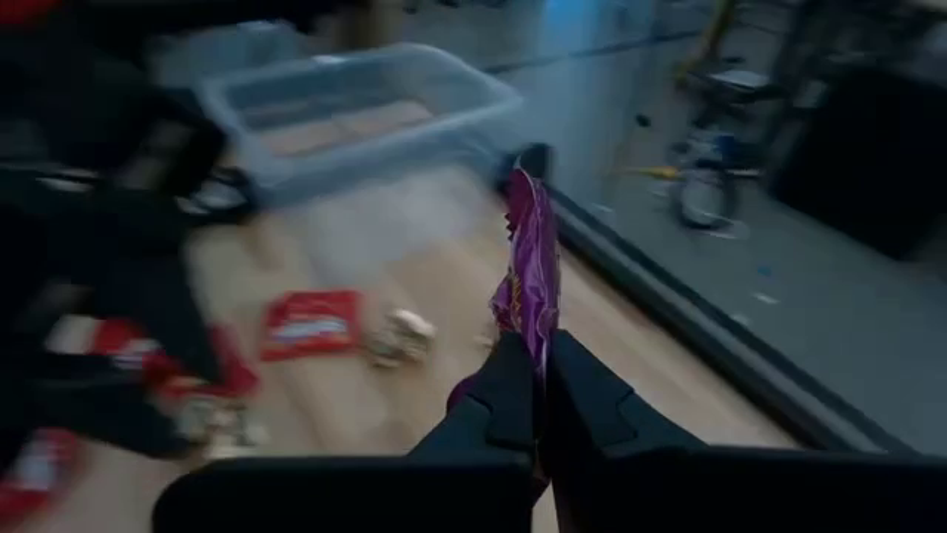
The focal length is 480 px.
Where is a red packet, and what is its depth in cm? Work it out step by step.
Position in the image: (314, 327)
Endpoints: (265, 327), (359, 323)
Size in pixels = √((359 - 265)² + (327 - 323)²) = 94 px
Real size ≈ 8.0 cm
Distance = focal length · real size / size in pixels = 480 · 8.0 / 94 = 40.9 cm
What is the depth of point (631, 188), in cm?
228.3
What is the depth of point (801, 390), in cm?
39.7
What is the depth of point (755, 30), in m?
3.372
